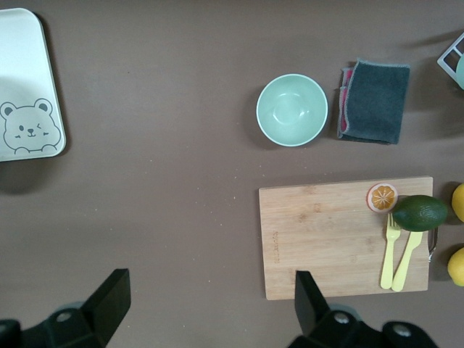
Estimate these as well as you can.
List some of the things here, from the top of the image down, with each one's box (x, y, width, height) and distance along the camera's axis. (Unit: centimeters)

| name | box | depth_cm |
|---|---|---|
| white bear tray | [0, 9, 65, 153] | 54.3 |
| folded dark teal cloth | [337, 59, 73, 85] | 49.5 |
| mint green bowl | [257, 74, 71, 72] | 51.0 |
| wooden cutting board | [259, 177, 174, 122] | 55.0 |
| orange slice | [367, 183, 31, 29] | 53.0 |
| green avocado | [392, 195, 56, 36] | 48.0 |
| yellow fork | [381, 214, 20, 75] | 53.6 |
| yellow knife | [392, 232, 31, 59] | 54.3 |

